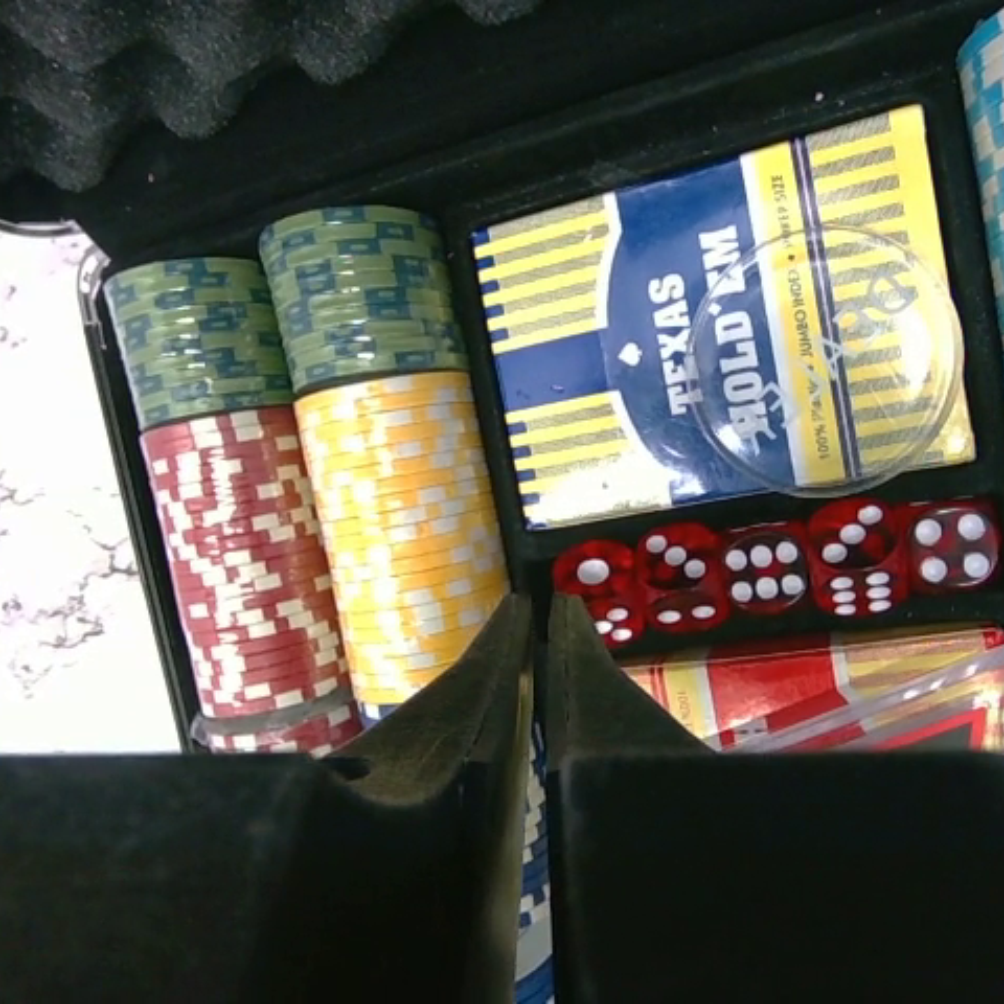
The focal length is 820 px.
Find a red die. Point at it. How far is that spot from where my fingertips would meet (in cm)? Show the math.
Where the fingertips would meet: pixel (542, 615), depth ≈ 14.9 cm
Red die: pixel (954, 538), depth ≈ 15.4 cm
Ahead = object depth − fingertip depth = 15.4 − 14.9 = 0.5 cm
Right of the fingertips ≈ 7.8 cm
Down from the fingertips ≈ -1.4 cm
Straight-line distance = √(ahead² + right² + down²) = √(0.5² + 7.8² + (-1.4)²) = 7.9 cm
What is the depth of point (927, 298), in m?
0.15
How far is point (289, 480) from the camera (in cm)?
18.8
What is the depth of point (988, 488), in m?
0.15
